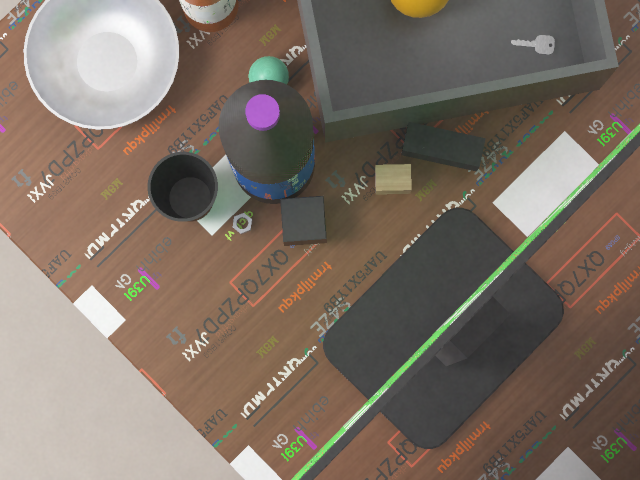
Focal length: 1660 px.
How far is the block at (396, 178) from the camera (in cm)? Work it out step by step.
True size ≈ 3.7 cm
Opposite edges: (375, 179), (410, 178)
Size in pixels = sqrt((410 - 375)^2 + (179 - 178)^2) = 35 px
Distance = focal length * true size / size in pixels = 1660 * 3.7 / 35 = 175.5 cm
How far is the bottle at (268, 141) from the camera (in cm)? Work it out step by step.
True size ≈ 8.4 cm
Opposite edges: (227, 157), (312, 125)
Size in pixels = sqrt((312 - 227)^2 + (157 - 125)^2) = 91 px
Distance = focal length * true size / size in pixels = 1660 * 8.4 / 91 = 153.2 cm
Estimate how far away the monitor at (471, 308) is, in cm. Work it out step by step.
True size ≈ 16.9 cm
Opposite edges: (409, 247), (524, 359)
Size in pixels = sqrt((524 - 409)^2 + (359 - 247)^2) = 161 px
Distance = focal length * true size / size in pixels = 1660 * 16.9 / 161 = 174.2 cm
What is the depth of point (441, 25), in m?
1.79
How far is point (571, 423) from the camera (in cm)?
174.6
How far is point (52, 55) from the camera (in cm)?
177.6
